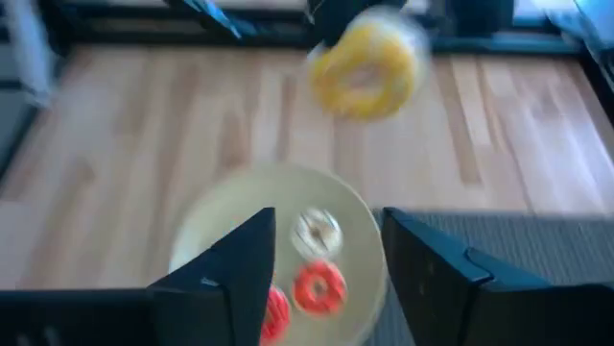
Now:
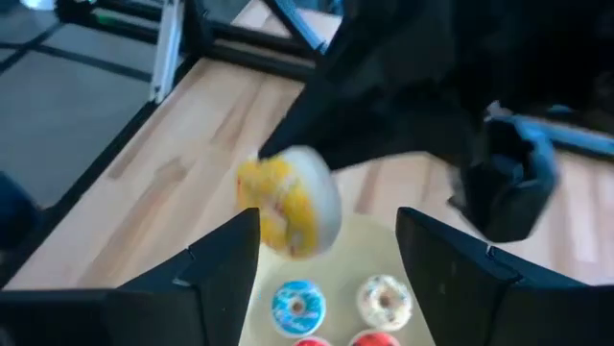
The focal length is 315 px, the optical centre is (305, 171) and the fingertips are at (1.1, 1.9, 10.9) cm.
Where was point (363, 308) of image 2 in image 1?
[297, 244]
